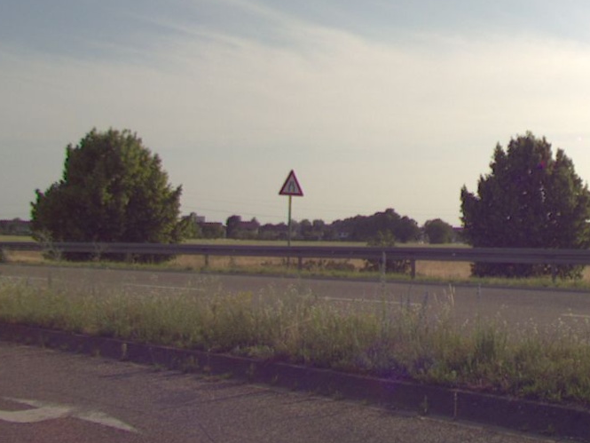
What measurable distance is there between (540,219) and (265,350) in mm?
22224

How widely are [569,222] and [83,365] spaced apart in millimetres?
22335

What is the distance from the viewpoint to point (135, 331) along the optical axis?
421 inches

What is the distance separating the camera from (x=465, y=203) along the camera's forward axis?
30.1 meters

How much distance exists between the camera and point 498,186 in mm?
29895

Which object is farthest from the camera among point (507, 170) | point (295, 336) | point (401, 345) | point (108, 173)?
point (108, 173)

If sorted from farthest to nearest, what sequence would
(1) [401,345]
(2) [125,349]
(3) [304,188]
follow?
1. (3) [304,188]
2. (2) [125,349]
3. (1) [401,345]

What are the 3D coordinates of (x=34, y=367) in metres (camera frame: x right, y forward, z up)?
(-2.62, 9.82, -1.47)

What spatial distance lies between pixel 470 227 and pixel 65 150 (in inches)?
716

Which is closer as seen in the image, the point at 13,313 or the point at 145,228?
the point at 13,313

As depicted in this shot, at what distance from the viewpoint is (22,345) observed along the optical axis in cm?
1152

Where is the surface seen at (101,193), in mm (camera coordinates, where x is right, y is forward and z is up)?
(-7327, 36607, 1064)

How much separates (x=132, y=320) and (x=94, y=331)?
0.75 meters

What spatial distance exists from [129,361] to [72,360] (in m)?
0.76

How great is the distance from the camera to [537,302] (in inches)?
583

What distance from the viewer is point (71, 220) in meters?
37.2

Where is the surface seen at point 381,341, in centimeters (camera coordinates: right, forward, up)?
(84, 839, -110)

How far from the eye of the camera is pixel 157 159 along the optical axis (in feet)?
130

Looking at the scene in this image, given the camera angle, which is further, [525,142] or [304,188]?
[525,142]

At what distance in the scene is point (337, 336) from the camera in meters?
8.84

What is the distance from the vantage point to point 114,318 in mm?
11680

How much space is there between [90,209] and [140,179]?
2602mm

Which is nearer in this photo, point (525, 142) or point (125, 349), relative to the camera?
point (125, 349)
